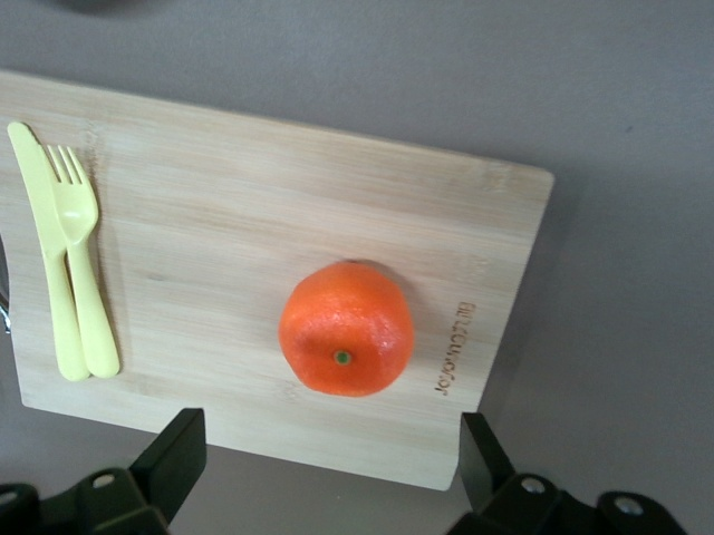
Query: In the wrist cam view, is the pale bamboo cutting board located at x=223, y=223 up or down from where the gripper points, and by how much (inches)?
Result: up 3.3
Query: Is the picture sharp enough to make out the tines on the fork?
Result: Yes, they're clearly visible
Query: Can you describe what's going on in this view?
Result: A pale wooden board lies on a plain grey surface, with an orange citrus fruit and a light yellow-green knife and fork resting on it. Two black gripper fingers reach in from the bottom edge of the view.
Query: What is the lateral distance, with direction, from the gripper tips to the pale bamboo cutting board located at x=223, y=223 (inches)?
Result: left 2.8
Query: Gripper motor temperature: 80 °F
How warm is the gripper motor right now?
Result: 80 °F
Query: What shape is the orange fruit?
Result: Round, slightly flattened
